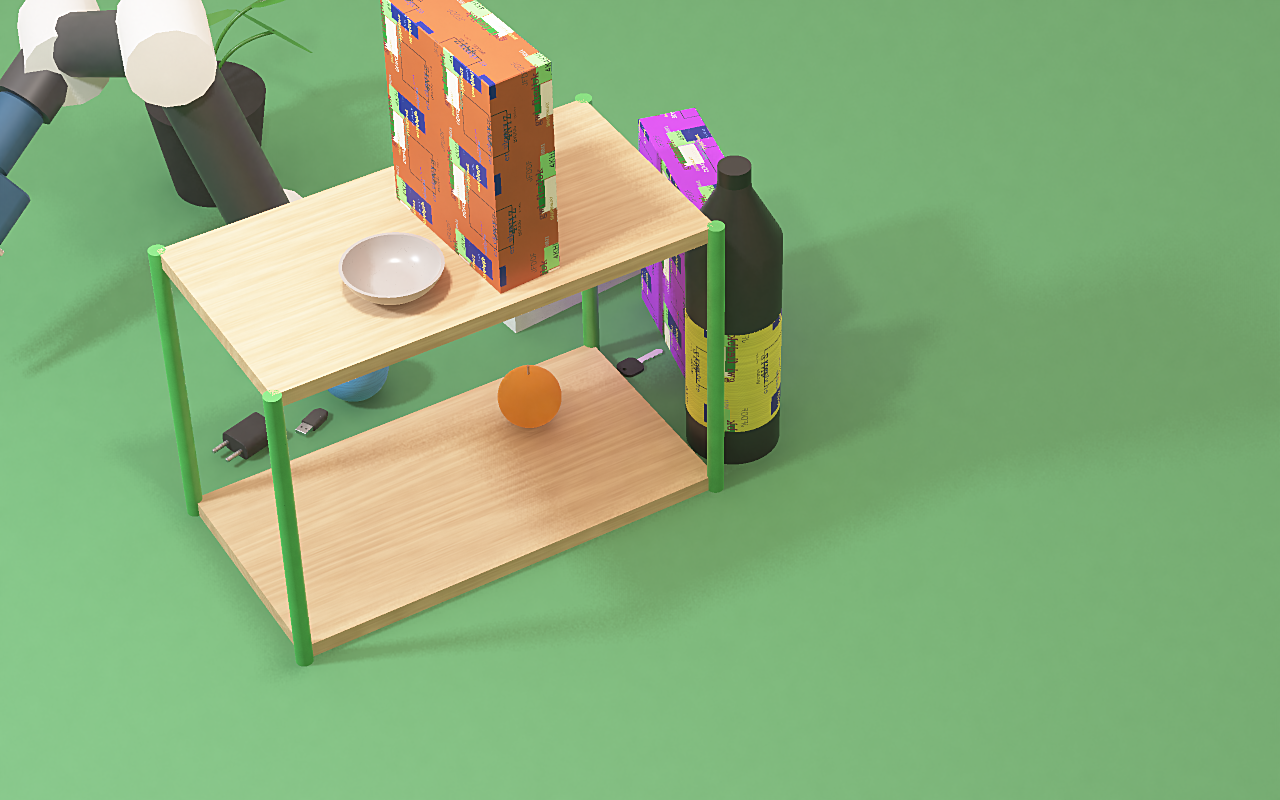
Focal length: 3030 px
Q: Would you say the bottle at (742, 320) sits under 5.9 m away from the camera?
A: yes
Q: Work out how much farther the charger at (245, 437) lies from the camera than the box at (473, 135) does. Use m.
A: Estimated 0.37 m.
Q: Estimate how far from the lens the point at (368, 293) is. Use m.
A: Its depth is about 2.49 m.
Q: For this image, determine the depth of the key at (636, 364). Use m.
A: It's 2.92 m away.
Q: If I'm looking through this camera, how far away is the point at (322, 462), in m?
A: The point at (322, 462) sits about 2.80 m away.
Q: How far into the scene is the point at (400, 373), counting from the camera, in m?
A: Roughly 2.92 m from the viewpoint.
Q: Depth estimate for the point at (541, 371), please. Use m.
A: Roughly 2.82 m.
Q: Range to the point at (318, 237), in m?
A: Looks like 2.59 m.
